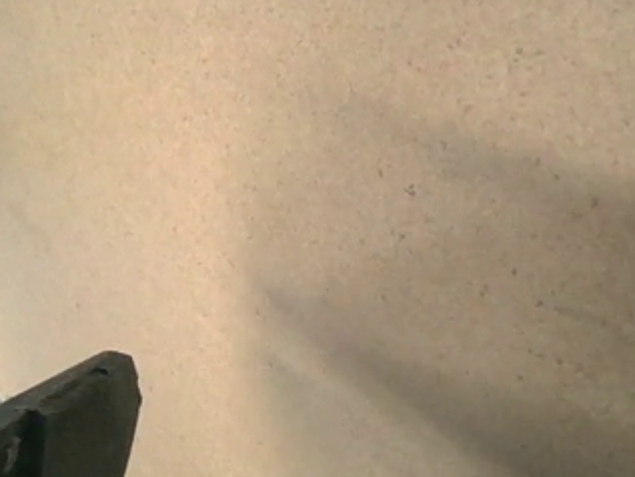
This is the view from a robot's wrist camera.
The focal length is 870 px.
**I'm trying to tell which is farther from the camera, point <233, 367> or point <449, 361>.**
point <233, 367>

**Depth to point <179, 439>, please. (Unit: mm) Roughly is fine. Just the number.**
250

**Quick one: depth of point <305, 275>? (Unit: mm) Roughly is fine. Just the number.**
177

**What's the extra depth of point <175, 149> beyond point <487, 395>? (Unit: mm) Roughly is fine. Just the number.**
57

**Not the pixel distance, the real one: how far is point <487, 395> from point <233, 367>? (Unit: mm) Roughly is fine. Just the number.**
83

**Distance from point <305, 275> to point <175, 149>? (Unit: mm) Roughly is fine. Just the number.**
48

**How far away does point <515, 71> sit from the point where this was shot? (Unit: mm) Roughly is fine. Just the number.**
123

**Checking: how far is point <449, 361> from point <179, 439>? (Unit: mm) Roughly is fine. Just the number.**
123

